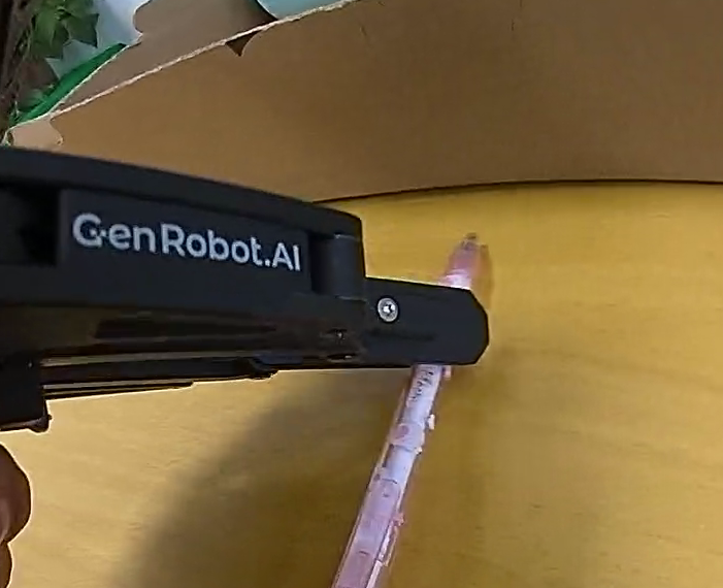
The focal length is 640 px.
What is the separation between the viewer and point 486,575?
0.12 m

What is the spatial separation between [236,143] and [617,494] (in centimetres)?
18.1

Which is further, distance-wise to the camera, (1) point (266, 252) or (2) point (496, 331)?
(2) point (496, 331)

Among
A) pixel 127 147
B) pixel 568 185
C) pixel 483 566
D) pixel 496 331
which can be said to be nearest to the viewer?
pixel 483 566

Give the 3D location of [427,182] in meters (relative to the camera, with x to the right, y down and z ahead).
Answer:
(0.023, -0.040, 0.222)

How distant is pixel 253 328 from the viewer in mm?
87

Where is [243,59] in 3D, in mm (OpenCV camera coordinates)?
(-36, -79, 197)

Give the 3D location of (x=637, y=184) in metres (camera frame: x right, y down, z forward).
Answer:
(0.088, -0.040, 0.190)

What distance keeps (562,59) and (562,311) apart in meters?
0.07

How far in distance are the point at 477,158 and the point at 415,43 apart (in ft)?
0.15

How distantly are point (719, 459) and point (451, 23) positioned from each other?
5.05 inches

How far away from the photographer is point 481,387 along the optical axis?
0.16m

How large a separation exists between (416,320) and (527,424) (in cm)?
3.8

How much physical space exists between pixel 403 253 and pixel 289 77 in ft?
0.23

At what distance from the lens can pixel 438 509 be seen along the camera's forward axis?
13.7cm

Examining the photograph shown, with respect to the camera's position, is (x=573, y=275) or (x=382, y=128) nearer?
(x=573, y=275)

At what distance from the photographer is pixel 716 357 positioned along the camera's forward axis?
136 millimetres

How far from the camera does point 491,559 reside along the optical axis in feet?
0.40

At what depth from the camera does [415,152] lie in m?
0.21

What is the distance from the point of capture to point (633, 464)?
125 millimetres

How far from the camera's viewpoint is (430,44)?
173mm

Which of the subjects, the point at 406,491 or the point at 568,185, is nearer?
the point at 406,491

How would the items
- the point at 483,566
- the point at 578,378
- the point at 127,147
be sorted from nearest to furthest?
the point at 483,566 < the point at 578,378 < the point at 127,147
